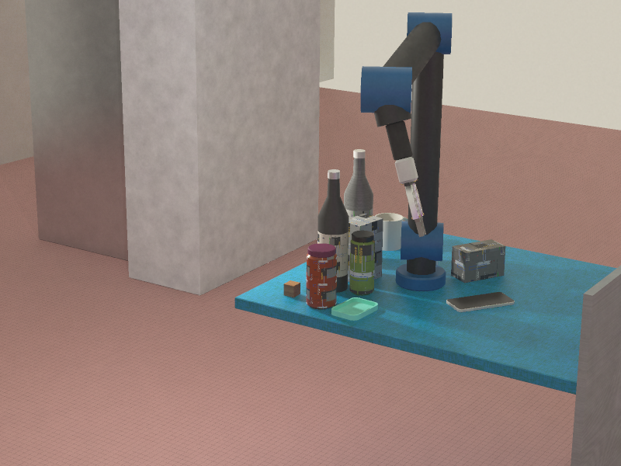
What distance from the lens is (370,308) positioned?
10.494 ft

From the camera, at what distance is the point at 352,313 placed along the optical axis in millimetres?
3195

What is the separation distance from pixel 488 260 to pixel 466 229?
2.50 metres

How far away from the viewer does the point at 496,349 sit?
3.00m

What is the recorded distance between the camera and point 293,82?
17.653ft

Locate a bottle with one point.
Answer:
(335, 227)

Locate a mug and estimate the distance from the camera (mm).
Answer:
(391, 231), 3622 mm

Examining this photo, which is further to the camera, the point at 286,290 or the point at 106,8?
the point at 106,8

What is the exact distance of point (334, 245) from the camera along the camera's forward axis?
3294mm

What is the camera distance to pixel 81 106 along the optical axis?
5.39 meters

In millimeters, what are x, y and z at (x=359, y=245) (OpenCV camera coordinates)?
(119, 29, 3269)

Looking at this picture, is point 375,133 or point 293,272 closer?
point 293,272

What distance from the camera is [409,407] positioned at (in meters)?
4.20

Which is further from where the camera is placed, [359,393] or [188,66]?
[188,66]

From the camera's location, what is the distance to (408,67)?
279.5cm

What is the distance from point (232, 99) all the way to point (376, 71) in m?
2.32

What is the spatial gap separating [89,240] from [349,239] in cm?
241.4

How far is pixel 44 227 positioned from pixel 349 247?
8.584ft

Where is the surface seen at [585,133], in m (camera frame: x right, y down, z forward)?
(1.545, -0.560, 7.580)
